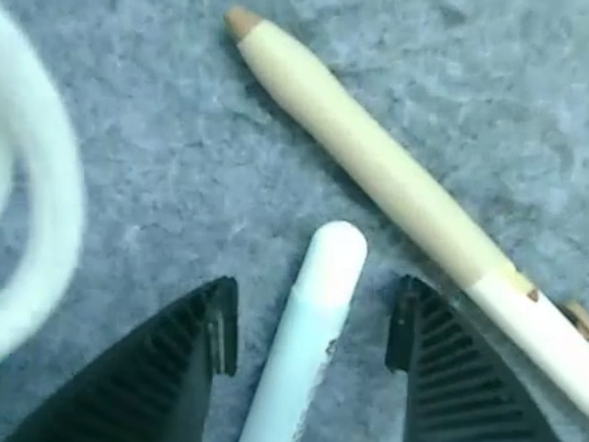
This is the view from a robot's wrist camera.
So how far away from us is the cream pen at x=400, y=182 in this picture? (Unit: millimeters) 113 mm.
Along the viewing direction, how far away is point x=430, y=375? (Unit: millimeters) 98 mm.
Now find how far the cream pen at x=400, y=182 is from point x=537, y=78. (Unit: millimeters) 34 mm.
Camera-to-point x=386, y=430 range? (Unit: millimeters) 136 mm.
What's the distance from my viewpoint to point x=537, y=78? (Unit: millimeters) 116 mm.
